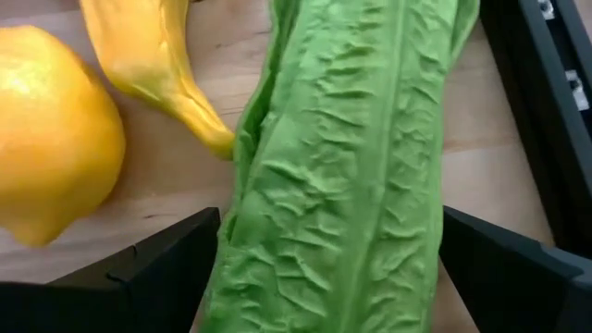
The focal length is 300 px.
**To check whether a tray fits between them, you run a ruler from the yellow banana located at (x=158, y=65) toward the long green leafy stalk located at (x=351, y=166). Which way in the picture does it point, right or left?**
right

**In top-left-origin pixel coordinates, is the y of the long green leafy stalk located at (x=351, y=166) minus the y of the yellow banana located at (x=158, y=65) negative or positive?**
positive

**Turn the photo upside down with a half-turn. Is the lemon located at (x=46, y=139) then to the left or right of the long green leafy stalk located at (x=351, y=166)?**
right

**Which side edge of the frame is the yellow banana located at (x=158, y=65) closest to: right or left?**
left

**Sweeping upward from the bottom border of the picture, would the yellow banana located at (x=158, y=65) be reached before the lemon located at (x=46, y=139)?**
no

